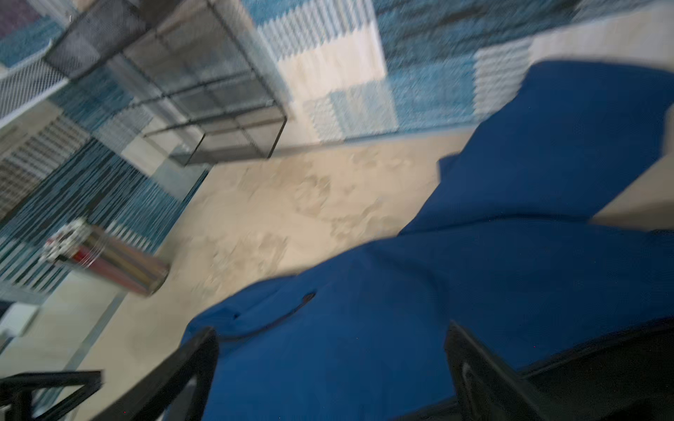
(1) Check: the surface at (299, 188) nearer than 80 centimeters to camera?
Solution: yes
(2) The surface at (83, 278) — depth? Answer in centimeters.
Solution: around 55.9 centimeters
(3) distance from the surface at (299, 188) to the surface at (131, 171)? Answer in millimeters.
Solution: around 487 millimeters
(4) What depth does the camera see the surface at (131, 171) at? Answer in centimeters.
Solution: around 64.1 centimeters
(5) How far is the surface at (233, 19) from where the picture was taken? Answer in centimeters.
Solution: around 44.2 centimeters
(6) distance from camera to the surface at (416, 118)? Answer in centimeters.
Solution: around 48.3 centimeters
